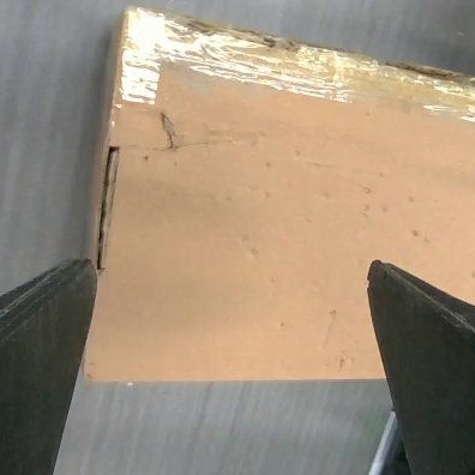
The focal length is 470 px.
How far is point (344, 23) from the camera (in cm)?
29.5
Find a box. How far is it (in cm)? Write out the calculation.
Pixel: (274, 164)
Edge pixels: (283, 379), (344, 52)
Apparent size = sqrt((344 - 283)**2 + (379 - 52)**2) = 333 px
Physical size ~ 18.0 cm
Distance from the camera = focal length * physical size / apparent size = 470 * 18.0 / 333 = 25.4 cm
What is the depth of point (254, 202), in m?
0.239
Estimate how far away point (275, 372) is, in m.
0.266
